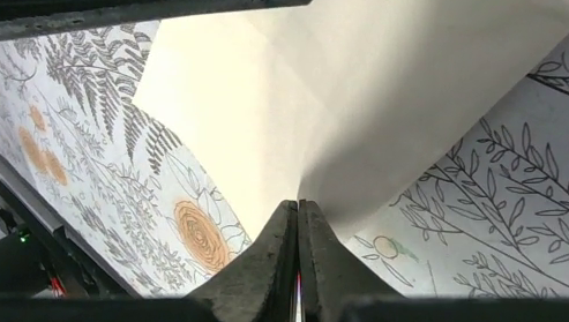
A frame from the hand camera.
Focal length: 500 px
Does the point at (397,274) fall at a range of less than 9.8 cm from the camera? No.
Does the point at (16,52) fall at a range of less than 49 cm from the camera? Yes.
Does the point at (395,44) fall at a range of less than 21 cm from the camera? Yes.
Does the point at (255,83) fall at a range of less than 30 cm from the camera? Yes.
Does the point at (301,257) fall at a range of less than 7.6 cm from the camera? No.
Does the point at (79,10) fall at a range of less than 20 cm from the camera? Yes.
